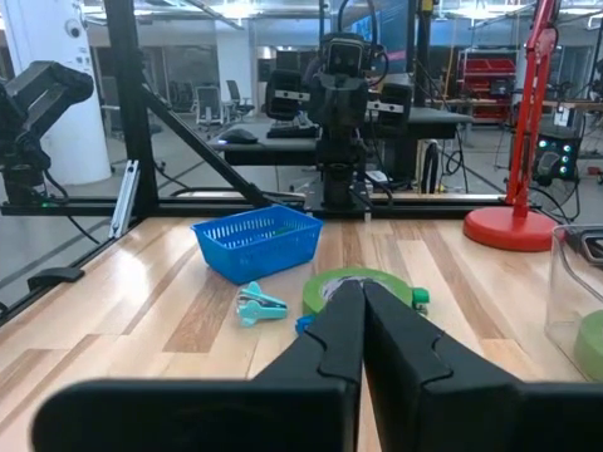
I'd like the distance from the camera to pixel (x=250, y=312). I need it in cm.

Roughly 43.0 centimeters.

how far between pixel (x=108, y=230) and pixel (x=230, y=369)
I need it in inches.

Just about 19.1 inches.

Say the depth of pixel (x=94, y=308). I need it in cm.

Depth: 47.6 centimeters.

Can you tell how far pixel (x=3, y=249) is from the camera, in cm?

Roughly 283.5 centimeters.

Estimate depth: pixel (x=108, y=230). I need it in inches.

Somewhere near 29.5 inches.

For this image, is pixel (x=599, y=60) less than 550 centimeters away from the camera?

Yes

